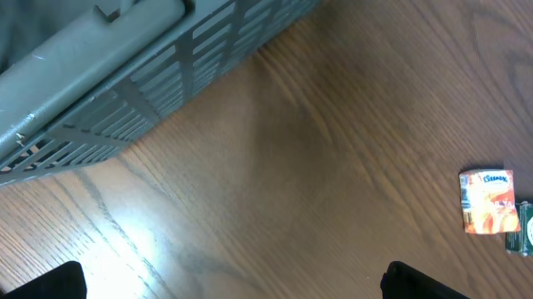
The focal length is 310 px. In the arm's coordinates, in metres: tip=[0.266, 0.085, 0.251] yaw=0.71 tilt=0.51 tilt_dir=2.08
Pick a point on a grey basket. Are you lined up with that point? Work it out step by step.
Grey basket: pixel (86, 89)
Spot straight below the gripper: (204, 210)
Error right in the picture ≈ -0.052 m
Error up in the picture ≈ 0.066 m
Picture right, in the arm's axes = (cos(yaw), sin(yaw)) = (cos(0.71), sin(0.71)) = (0.758, 0.652)
Picture up, in the arm's axes = (-sin(yaw), cos(yaw)) = (-0.652, 0.758)
Move = error right * picture right + error up * picture up = -0.052 * (0.758, 0.652) + 0.066 * (-0.652, 0.758) = (-0.082, 0.016) m
Goal = tip + move = (0.266, 0.085) + (-0.082, 0.016) = (0.184, 0.101) m
Distance to move = sqrt((-0.082)^2 + 0.016^2) = 0.084 m
Lined up (within 0.02 m)? 0.084 >= 0.02, so no
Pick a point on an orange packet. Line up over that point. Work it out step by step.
Orange packet: pixel (487, 184)
Spot straight below the gripper: (204, 210)
Error right in the picture ≈ 0.326 m
Error up in the picture ≈ 0.032 m
Picture right, in the arm's axes = (cos(yaw), sin(yaw)) = (cos(0.71), sin(0.71)) = (0.758, 0.652)
Picture up, in the arm's axes = (-sin(yaw), cos(yaw)) = (-0.652, 0.758)
Move = error right * picture right + error up * picture up = 0.326 * (0.758, 0.652) + 0.032 * (-0.652, 0.758) = (0.226, 0.237) m
Goal = tip + move = (0.266, 0.085) + (0.226, 0.237) = (0.492, 0.322) m
Distance to move = sqrt(0.226^2 + 0.237^2) = 0.327 m
Lined up before the move (within 0.02 m)? 0.327 >= 0.02, so no
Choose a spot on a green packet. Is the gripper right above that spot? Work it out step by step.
Green packet: pixel (519, 240)
Spot straight below the gripper: (204, 210)
Error right in the picture ≈ 0.379 m
Error up in the picture ≈ -0.034 m
Picture right, in the arm's axes = (cos(yaw), sin(yaw)) = (cos(0.71), sin(0.71)) = (0.758, 0.652)
Picture up, in the arm's axes = (-sin(yaw), cos(yaw)) = (-0.652, 0.758)
Move = error right * picture right + error up * picture up = 0.379 * (0.758, 0.652) + (-0.034) * (-0.652, 0.758) = (0.309, 0.221) m
Goal = tip + move = (0.266, 0.085) + (0.309, 0.221) = (0.575, 0.306) m
Distance to move = sqrt(0.309^2 + 0.221^2) = 0.380 m
Lined up (within 0.02 m)? 0.380 >= 0.02, so no
